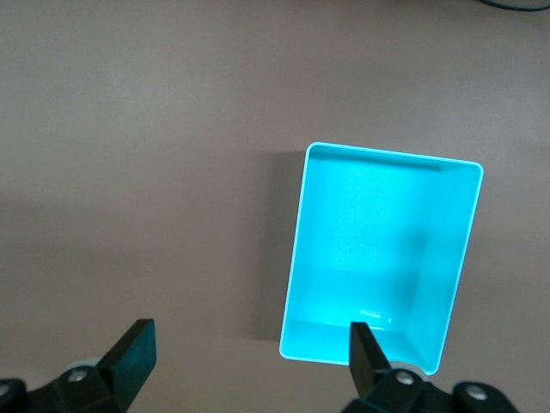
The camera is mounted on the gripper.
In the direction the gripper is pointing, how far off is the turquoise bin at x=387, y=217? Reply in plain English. Close to 39.7 centimetres.
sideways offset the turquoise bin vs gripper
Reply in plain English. About 20.0 centimetres to the right, I think.
